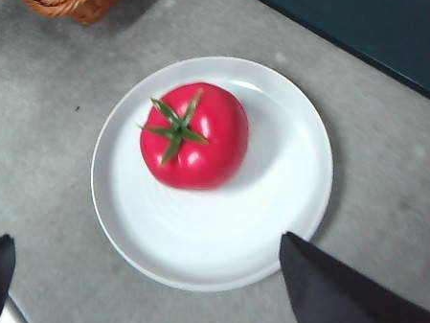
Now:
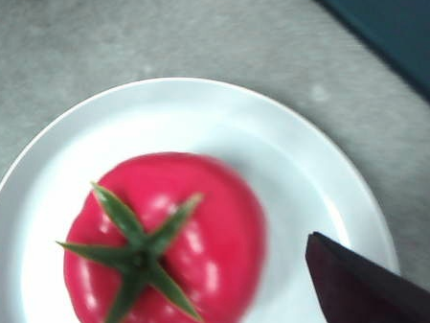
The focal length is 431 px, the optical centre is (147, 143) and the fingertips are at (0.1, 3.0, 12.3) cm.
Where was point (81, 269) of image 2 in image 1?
[150, 140]
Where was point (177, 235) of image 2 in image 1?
[194, 113]
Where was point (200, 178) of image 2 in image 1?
[204, 87]
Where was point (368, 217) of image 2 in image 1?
[311, 114]
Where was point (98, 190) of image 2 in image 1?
[156, 103]
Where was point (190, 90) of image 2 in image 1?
[203, 64]
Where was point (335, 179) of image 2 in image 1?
[291, 98]
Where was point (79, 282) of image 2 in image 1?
[149, 146]
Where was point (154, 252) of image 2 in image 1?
[184, 124]
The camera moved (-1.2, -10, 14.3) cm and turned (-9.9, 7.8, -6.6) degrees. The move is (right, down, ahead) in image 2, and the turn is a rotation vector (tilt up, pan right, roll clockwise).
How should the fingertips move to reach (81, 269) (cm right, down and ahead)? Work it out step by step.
Match in image 1: (150, 140)
Lens distortion: small
Without the rotation = (150, 140) rotated by (9.9, -7.8, 6.6) degrees = (95, 61)
Disparity in y = 61 - 269 = -208 px
Pixels from centre = 61 - 143 = -82 px
Depth = (focal length * move down - pixels from centre * move ahead) / disparity = (431 * (-10) - (-82) * 14.3) / (-208) = (-4310 - (-1172.6)) / (-208) = -3137.4 / (-208) = 15.1 cm
Right of the camera = (x - centre x) * depth / focal length = (81 - 147) * 15.1 / 431 = -2.3 cm
Down from the camera = (y - centre y) * depth / focal length = (269 - 143) * 15.1 / 431 = 4.4 cm
Offset = (right, down, depth) - fingertips = (-2.3, 4.4, 15.1) - (0.1, 3.0, 12.3) = (-2.4, 1.4, 2.8) cm
If I closed now, would that point be between the fingertips? no
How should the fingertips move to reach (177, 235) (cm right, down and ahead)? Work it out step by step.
Match in image 1: (194, 113)
Lens distortion: small
Without the rotation = (194, 113) rotated by (9.9, -7.8, 6.6) degrees = (143, 39)
Disparity in y = 39 - 235 = -196 px
Pixels from centre = 39 - 143 = -104 px
Depth = (focal length * move down - pixels from centre * move ahead) / disparity = (431 * (-10) - (-104) * 14.3) / (-196) = (-4310 - (-1487.2)) / (-196) = -2822.8 / (-196) = 14.4 cm
Right of the camera = (x - centre x) * depth / focal length = (177 - 147) * 14.4 / 431 = 1.0 cm
Down from the camera = (y - centre y) * depth / focal length = (235 - 143) * 14.4 / 431 = 3.1 cm
Offset = (right, down, depth) - fingertips = (1.0, 3.1, 14.4) - (0.1, 3.0, 12.3) = (0.9, 0.1, 2.1) cm
If I closed now, would that point be between the fingertips? no
